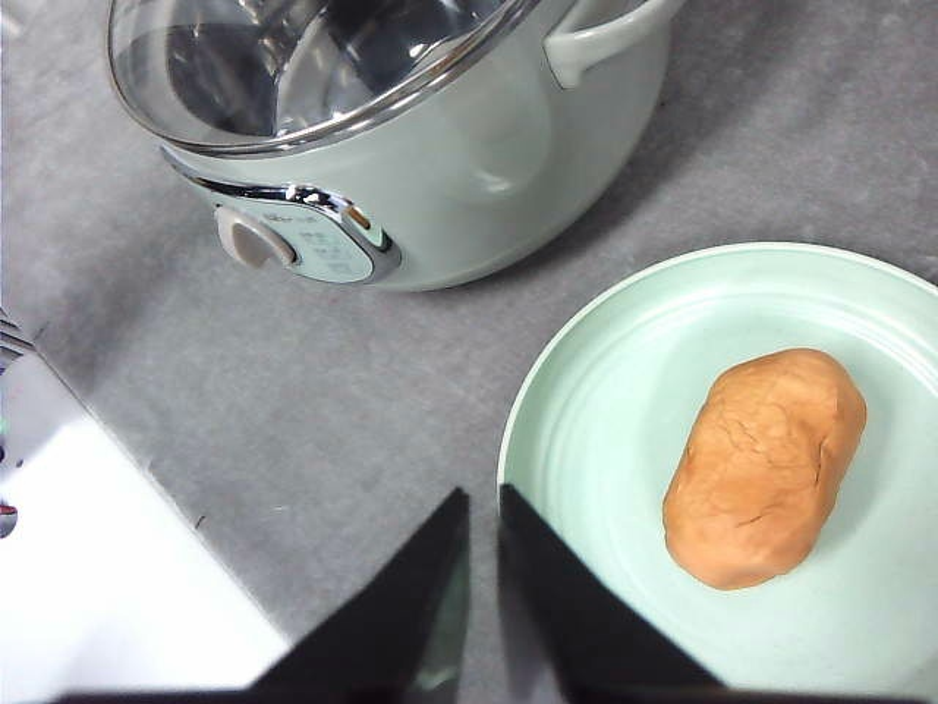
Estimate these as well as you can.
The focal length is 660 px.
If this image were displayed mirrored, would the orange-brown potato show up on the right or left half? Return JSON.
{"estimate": "left"}
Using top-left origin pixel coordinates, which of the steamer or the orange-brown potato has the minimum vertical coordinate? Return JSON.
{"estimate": "the steamer"}
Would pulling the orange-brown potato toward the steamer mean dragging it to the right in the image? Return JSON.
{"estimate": "no"}
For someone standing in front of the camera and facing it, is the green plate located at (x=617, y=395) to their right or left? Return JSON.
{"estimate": "left"}
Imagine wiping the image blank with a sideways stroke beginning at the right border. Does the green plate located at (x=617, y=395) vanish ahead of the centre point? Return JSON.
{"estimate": "yes"}
